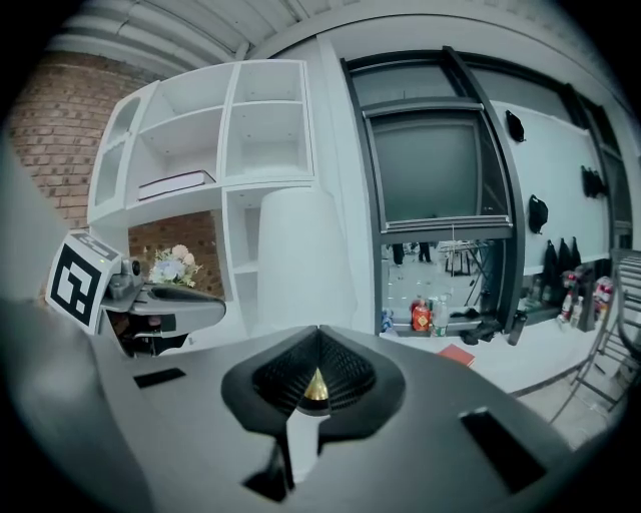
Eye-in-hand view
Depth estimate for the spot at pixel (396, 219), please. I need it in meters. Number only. 0.835
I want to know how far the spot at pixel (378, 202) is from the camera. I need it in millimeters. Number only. 821
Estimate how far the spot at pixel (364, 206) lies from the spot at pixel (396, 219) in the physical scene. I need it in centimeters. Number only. 34.6
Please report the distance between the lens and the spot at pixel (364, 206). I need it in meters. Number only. 0.611
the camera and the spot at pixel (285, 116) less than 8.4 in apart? no
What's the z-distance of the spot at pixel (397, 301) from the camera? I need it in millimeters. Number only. 948
